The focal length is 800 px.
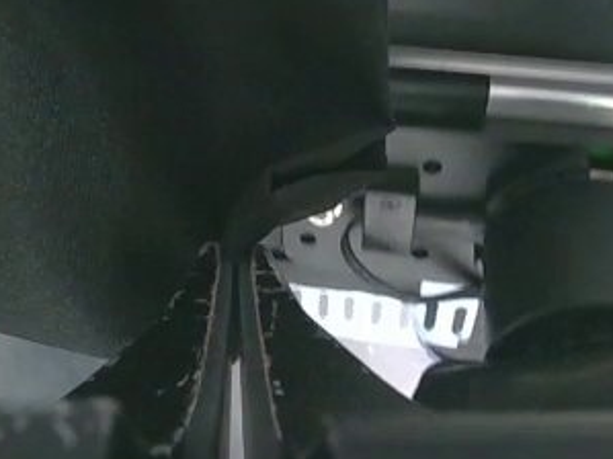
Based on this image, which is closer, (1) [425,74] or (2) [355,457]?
(2) [355,457]

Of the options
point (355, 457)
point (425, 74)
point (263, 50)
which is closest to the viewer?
point (355, 457)

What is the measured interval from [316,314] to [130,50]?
200mm

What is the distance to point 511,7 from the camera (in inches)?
9.05

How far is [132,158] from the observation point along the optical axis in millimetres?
152

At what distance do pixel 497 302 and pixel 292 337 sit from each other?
0.465ft

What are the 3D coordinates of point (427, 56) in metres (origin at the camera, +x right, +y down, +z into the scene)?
(0.037, -0.054, 0.247)

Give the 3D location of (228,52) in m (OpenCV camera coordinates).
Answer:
(-0.014, -0.032, 0.141)

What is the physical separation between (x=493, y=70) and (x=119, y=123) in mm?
134

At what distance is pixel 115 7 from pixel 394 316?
20.6 centimetres

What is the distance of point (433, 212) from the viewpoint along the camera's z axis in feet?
0.933

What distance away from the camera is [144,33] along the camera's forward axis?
5.62 inches

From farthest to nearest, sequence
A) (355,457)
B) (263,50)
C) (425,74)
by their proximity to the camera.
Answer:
(425,74) → (263,50) → (355,457)

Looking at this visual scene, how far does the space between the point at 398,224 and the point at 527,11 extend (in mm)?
91

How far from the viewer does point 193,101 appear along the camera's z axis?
0.147 metres

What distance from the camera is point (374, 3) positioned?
133 mm

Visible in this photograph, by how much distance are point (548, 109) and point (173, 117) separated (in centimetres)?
14.1

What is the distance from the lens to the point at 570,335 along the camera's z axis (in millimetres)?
177

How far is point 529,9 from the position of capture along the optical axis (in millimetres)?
230

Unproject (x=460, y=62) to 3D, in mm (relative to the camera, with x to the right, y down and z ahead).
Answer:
(47, -51, 245)

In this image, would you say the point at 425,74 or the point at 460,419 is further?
the point at 425,74

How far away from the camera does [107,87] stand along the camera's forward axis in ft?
0.483
